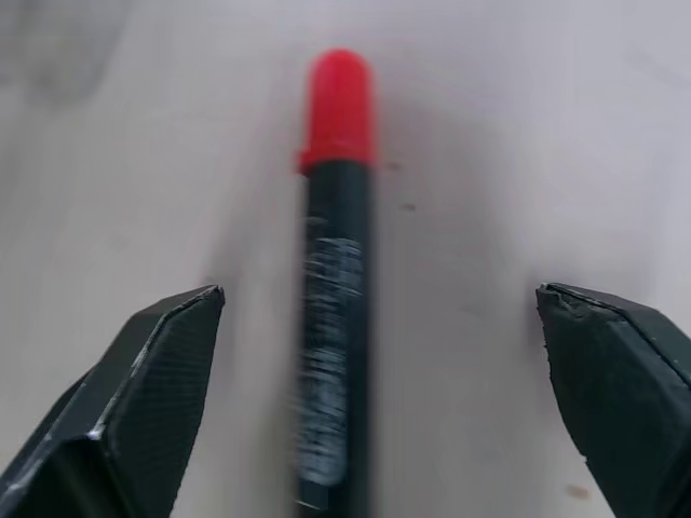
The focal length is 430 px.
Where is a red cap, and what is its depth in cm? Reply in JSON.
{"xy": [339, 132], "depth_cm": 10.2}
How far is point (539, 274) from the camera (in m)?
0.102
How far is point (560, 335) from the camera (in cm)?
8.4
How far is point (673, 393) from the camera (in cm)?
5.9
